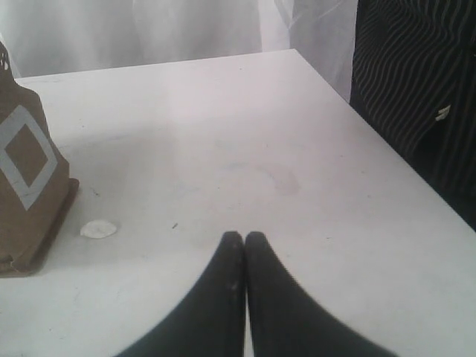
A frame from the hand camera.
I want to know how far the orange-brown pouch is from the camera.
A) 0.164 meters
B) 0.589 meters
C) 0.311 meters
D) 0.086 meters
C) 0.311 meters
The white crumb: how long?
A) 0.022 meters
B) 0.035 meters
C) 0.091 meters
D) 0.056 meters
B) 0.035 meters
depth from camera for the white crumb
A) 0.350 meters
B) 0.725 meters
A) 0.350 meters
